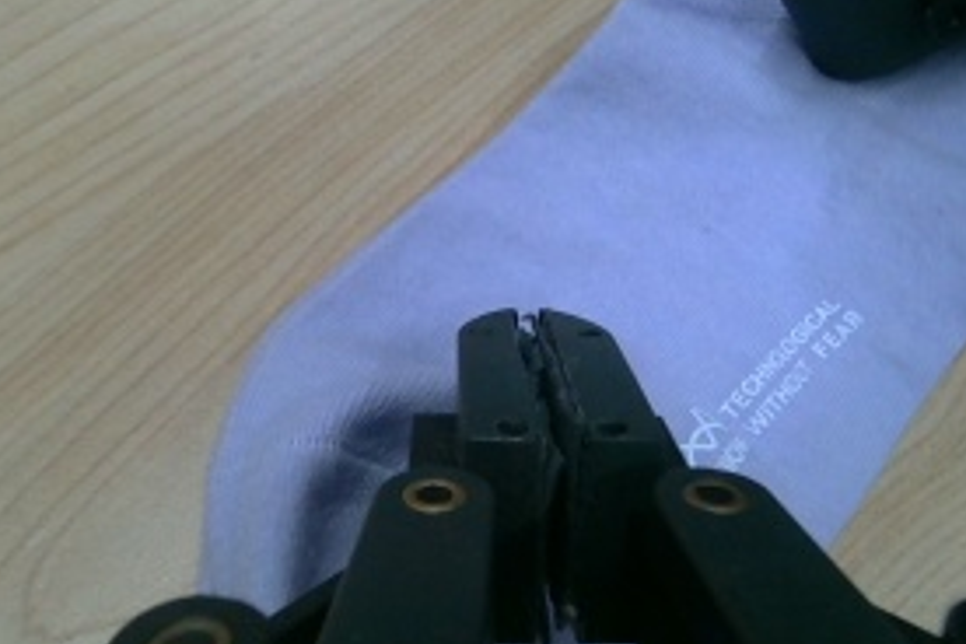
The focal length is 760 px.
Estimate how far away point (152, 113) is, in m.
0.144
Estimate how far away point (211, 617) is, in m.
0.060
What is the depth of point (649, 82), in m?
0.137
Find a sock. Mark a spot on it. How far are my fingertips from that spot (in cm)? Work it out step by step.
Where the fingertips would meet: at (513, 383), depth ≈ 11.4 cm
Sock: at (785, 218), depth ≈ 13.5 cm
Forward = object depth − fingertip depth = 13.5 − 11.4 = 2.1 cm
Right of the fingertips ≈ 5.1 cm
Down from the fingertips ≈ -2.8 cm
Total distance = √(forward² + right² + down²) = √(2.1² + 5.1² + (-2.8)²) = 6.2 cm
